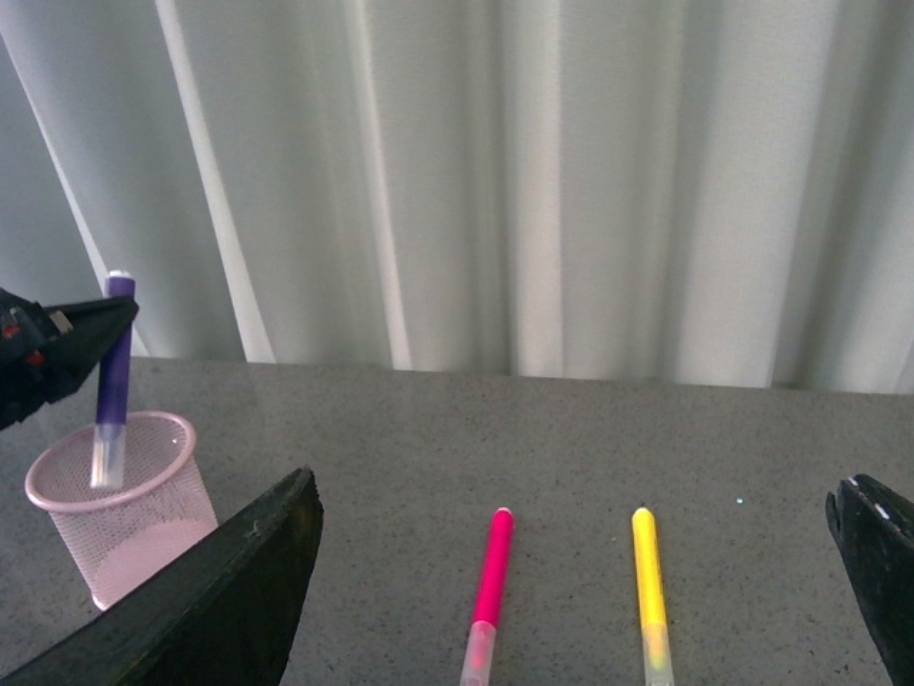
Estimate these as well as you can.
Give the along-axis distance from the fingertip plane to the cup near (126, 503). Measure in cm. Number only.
16.9
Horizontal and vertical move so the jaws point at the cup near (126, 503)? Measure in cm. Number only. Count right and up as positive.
-20.3, -16.5
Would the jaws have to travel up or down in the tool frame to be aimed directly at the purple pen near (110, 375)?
down
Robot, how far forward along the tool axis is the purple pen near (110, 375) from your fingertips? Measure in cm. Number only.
23.2
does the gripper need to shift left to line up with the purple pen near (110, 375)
yes
